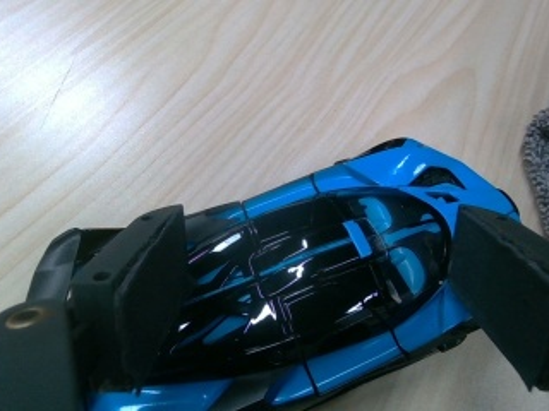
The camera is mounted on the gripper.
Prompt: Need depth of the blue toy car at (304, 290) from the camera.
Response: It's roughly 8.9 centimeters from the lens.

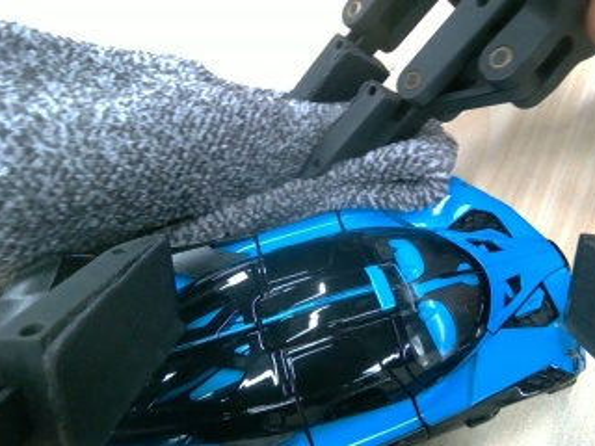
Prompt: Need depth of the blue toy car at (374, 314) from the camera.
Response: It's roughly 9.9 centimeters from the lens.

